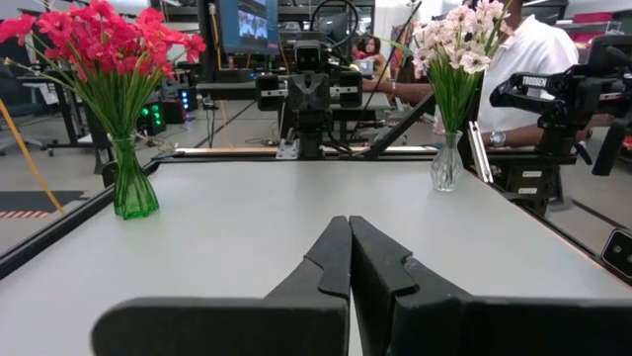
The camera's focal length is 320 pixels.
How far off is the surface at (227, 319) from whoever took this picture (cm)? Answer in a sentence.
The surface at (227, 319) appears at a camera distance of 3.5 cm.

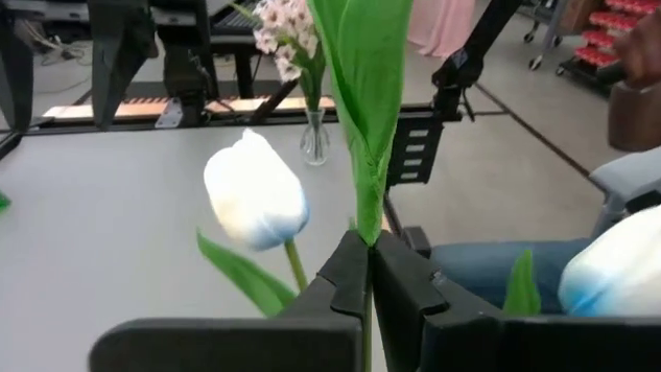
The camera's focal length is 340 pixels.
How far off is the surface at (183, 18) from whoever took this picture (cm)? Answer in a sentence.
The surface at (183, 18) appears at a camera distance of 24.2 cm.

